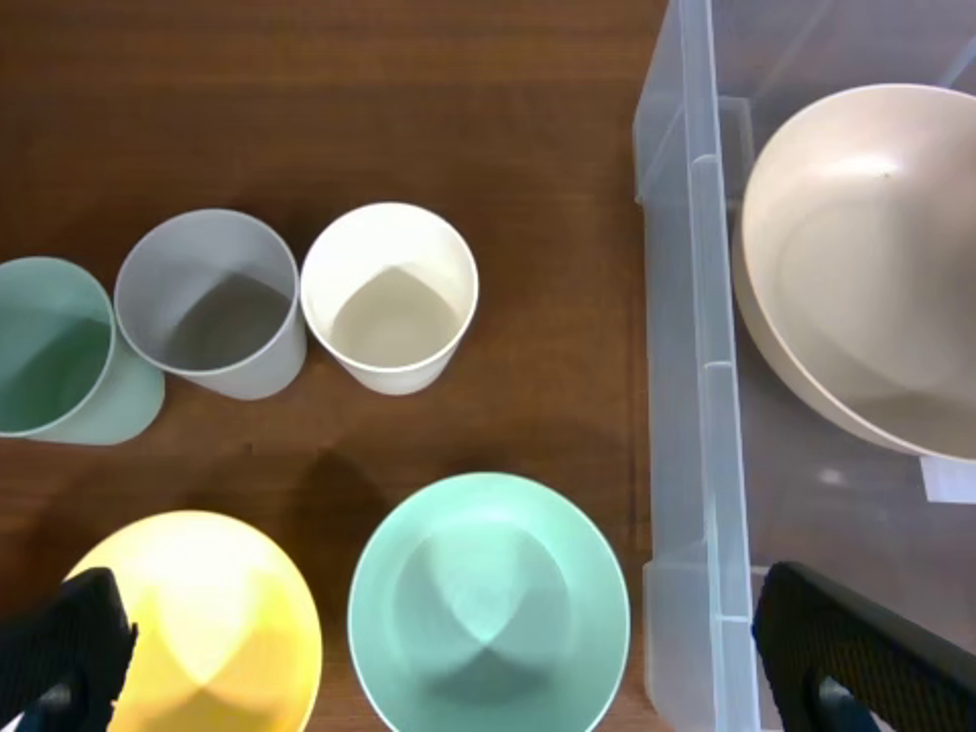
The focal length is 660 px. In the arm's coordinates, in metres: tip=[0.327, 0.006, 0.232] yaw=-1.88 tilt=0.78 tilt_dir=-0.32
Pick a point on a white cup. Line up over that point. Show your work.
White cup: at (387, 295)
Where the gripper would land: (440, 591)
Offset right in the picture ~ -0.031 m
Offset up in the picture ~ 0.152 m
Picture right, in the arm's axes = (cos(yaw), sin(yaw)) = (cos(-1.88), sin(-1.88)) = (-0.304, -0.953)
Picture up, in the arm's axes = (-sin(yaw), cos(yaw)) = (0.953, -0.304)
Move = offset right * picture right + offset up * picture up = -0.031 * (-0.304, -0.953) + 0.152 * (0.953, -0.304) = (0.154, -0.017) m
Target = tip + move = (0.327, 0.006) + (0.154, -0.017) = (0.481, -0.011) m
Length of the move = sqrt(0.154**2 + (-0.017)**2) = 0.155 m
Lined up before the move (within 0.02 m)? 0.155 >= 0.02, so no
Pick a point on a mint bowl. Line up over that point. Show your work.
Mint bowl: at (489, 598)
Where the gripper would land: (440, 591)
Offset right in the picture ~ 0.024 m
Offset up in the picture ~ -0.004 m
Picture right, in the arm's axes = (cos(yaw), sin(yaw)) = (cos(-1.88), sin(-1.88)) = (-0.304, -0.953)
Picture up, in the arm's axes = (-sin(yaw), cos(yaw)) = (0.953, -0.304)
Move = offset right * picture right + offset up * picture up = 0.024 * (-0.304, -0.953) + (-0.004) * (0.953, -0.304) = (-0.011, -0.022) m
Target = tip + move = (0.327, 0.006) + (-0.011, -0.022) = (0.316, -0.016) m
Length of the move = sqrt((-0.011)**2 + (-0.022)**2) = 0.025 m
Lined up before the move (within 0.02 m)? 0.025 >= 0.02, so no
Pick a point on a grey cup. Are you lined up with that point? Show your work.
Grey cup: at (214, 301)
Where the gripper would land: (440, 591)
Offset right in the picture ~ -0.121 m
Offset up in the picture ~ 0.142 m
Picture right, in the arm's axes = (cos(yaw), sin(yaw)) = (cos(-1.88), sin(-1.88)) = (-0.304, -0.953)
Picture up, in the arm's axes = (-sin(yaw), cos(yaw)) = (0.953, -0.304)
Move = offset right * picture right + offset up * picture up = -0.121 * (-0.304, -0.953) + 0.142 * (0.953, -0.304) = (0.172, 0.072) m
Target = tip + move = (0.327, 0.006) + (0.172, 0.072) = (0.499, 0.078) m
Length of the move = sqrt(0.172**2 + 0.072**2) = 0.186 m
Lined up (within 0.02 m)? 0.186 >= 0.02, so no
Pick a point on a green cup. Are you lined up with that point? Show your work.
Green cup: at (29, 348)
Where the gripper would land: (440, 591)
Offset right in the picture ~ -0.202 m
Offset up in the picture ~ 0.109 m
Picture right, in the arm's axes = (cos(yaw), sin(yaw)) = (cos(-1.88), sin(-1.88)) = (-0.304, -0.953)
Picture up, in the arm's axes = (-sin(yaw), cos(yaw)) = (0.953, -0.304)
Move = offset right * picture right + offset up * picture up = -0.202 * (-0.304, -0.953) + 0.109 * (0.953, -0.304) = (0.165, 0.159) m
Target = tip + move = (0.327, 0.006) + (0.165, 0.159) = (0.492, 0.165) m
Length of the move = sqrt(0.165**2 + 0.159**2) = 0.229 m
Lined up (within 0.02 m)? 0.229 >= 0.02, so no
